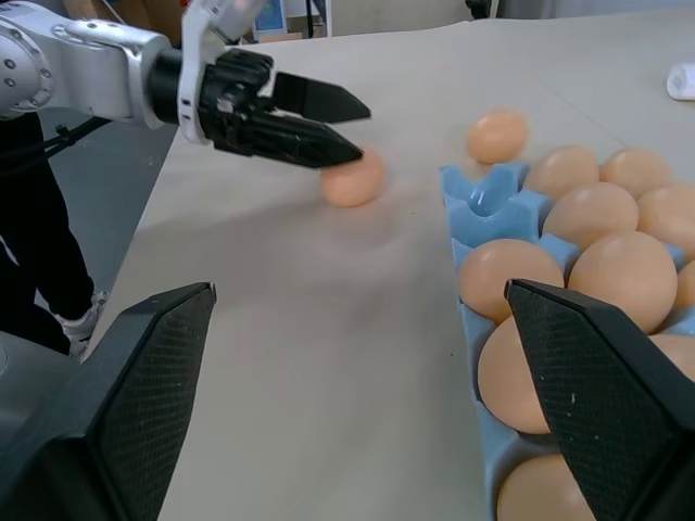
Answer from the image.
Question: How far back from the lens is pixel (647, 226)?
Answer: Roughly 21.7 cm.

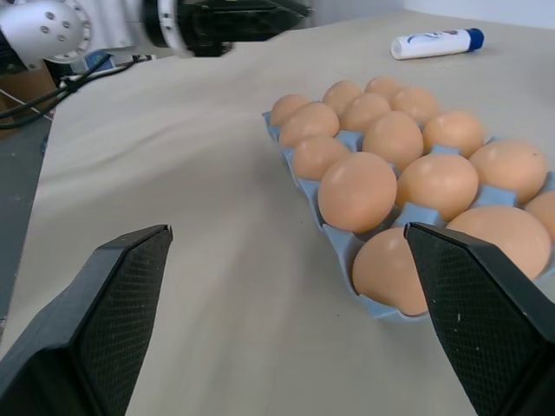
Question: How far back from the lens is pixel (342, 281)?
Answer: Roughly 19.5 cm.

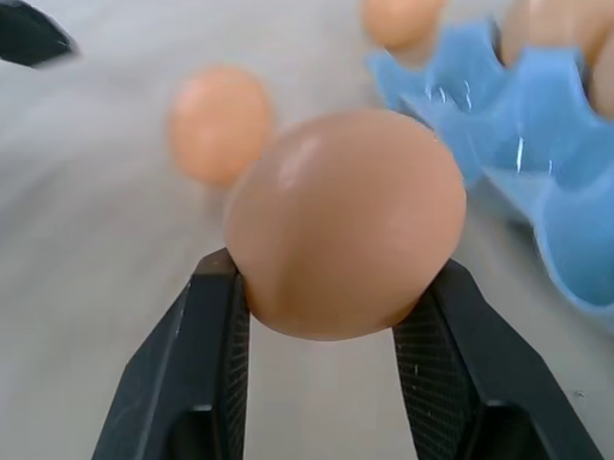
Question: How far back from the lens is pixel (483, 356)?
Answer: Roughly 6.2 cm.

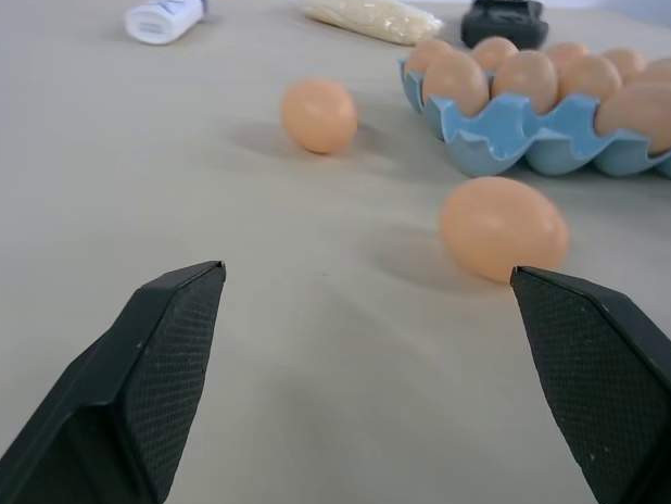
Question: How far back from the lens is pixel (545, 99)?
Answer: Roughly 25.4 cm.

